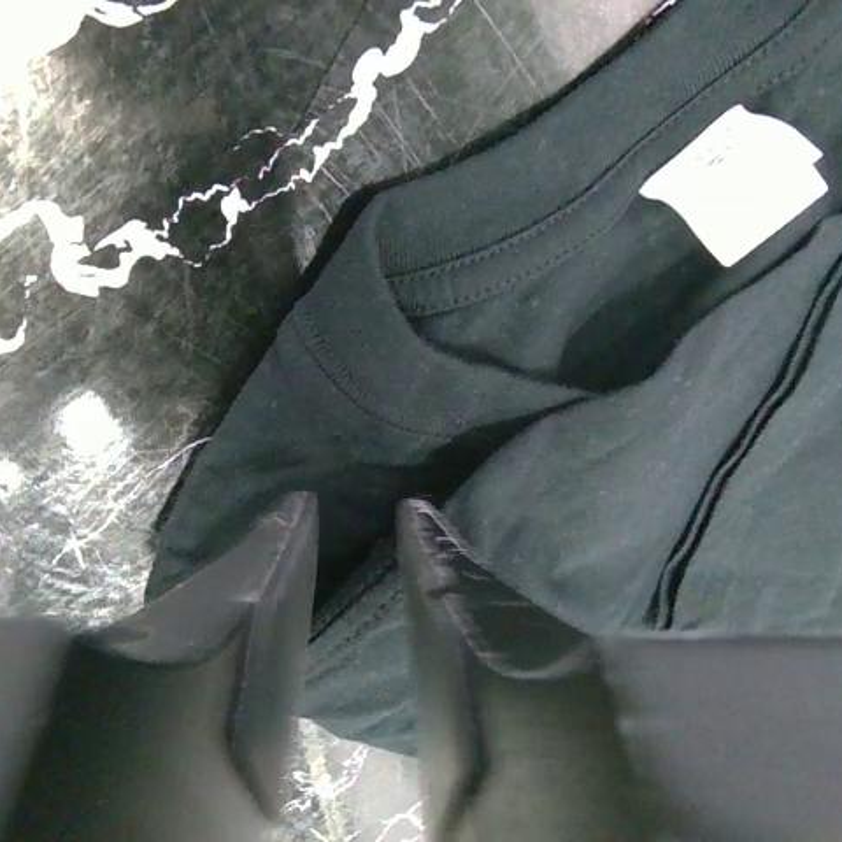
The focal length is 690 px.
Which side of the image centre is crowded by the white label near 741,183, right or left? right
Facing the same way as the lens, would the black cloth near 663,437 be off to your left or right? right
